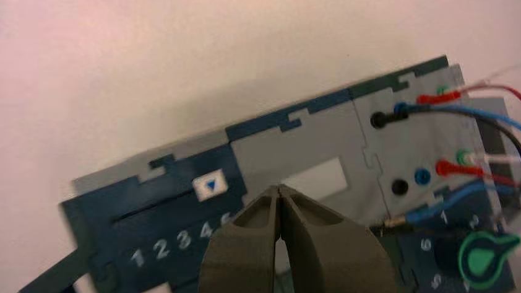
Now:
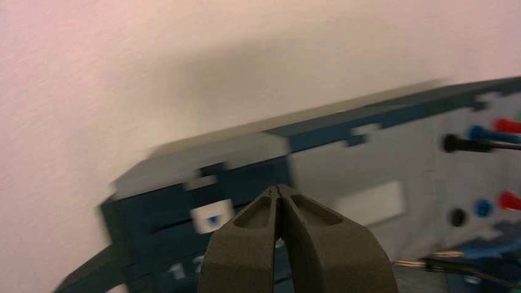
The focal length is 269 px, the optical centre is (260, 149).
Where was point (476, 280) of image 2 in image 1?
[428, 245]
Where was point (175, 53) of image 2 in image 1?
[134, 73]
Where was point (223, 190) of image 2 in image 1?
[173, 178]
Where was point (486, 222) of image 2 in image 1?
[428, 189]
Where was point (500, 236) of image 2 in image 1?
[443, 201]
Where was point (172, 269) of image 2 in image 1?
[133, 257]
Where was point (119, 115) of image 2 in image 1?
[86, 133]
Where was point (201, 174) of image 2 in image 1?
[152, 166]
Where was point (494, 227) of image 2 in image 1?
[436, 193]
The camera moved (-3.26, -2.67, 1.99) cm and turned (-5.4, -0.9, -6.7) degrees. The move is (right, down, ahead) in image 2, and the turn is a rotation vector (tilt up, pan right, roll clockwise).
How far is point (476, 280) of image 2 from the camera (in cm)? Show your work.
Same point in image 1: (428, 245)
Lens distortion: small
With the camera's turn undone = (428, 245) rotated by (5.4, 0.9, 6.7) degrees = (418, 237)
Shift in x = 418 − 476 = -58 px
Pixels from centre = 418 − 260 = 158 px
Depth = (focal length × move right − pixels from centre × move ahead) / shift = (269 × (-3.26) − 158 × 1.99) / (-58) = (-876.94 − 314.42) / (-58) = -1191.36 / (-58) = 20.5 cm
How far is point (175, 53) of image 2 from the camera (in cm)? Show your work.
Same point in image 1: (134, 73)
Lens distortion: small
With the camera's turn undone = (134, 73) rotated by (5.4, 0.9, 6.7) degrees = (146, 31)
Shift in x = 146 − 175 = -29 px
Pixels from centre = 146 − 260 = -114 px
Depth = (focal length × move right − pixels from centre × move ahead) / shift = (269 × (-3.26) − (-114) × 1.99) / (-29) = (-876.94 − (-226.86)) / (-29) = -650.08 / (-29) = 22.4 cm
